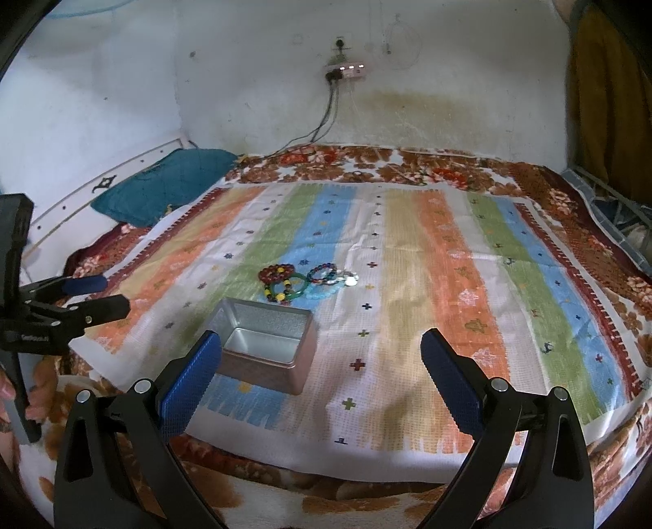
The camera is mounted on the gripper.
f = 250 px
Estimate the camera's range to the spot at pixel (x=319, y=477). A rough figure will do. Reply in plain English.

Approximately 189 millimeters.

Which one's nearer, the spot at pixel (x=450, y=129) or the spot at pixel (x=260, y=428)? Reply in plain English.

The spot at pixel (x=260, y=428).

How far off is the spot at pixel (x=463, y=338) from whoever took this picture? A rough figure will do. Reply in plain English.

Depth: 334 millimeters.

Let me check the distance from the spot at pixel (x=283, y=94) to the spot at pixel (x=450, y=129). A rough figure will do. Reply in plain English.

It comes to 788 millimeters.

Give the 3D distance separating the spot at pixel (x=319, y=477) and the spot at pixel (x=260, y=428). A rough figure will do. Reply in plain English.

Around 92 millimeters, point to point.

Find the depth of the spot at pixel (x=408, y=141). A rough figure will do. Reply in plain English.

Somewhere near 992 millimeters.

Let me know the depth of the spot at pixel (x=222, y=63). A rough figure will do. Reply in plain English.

Looks like 898 millimeters.

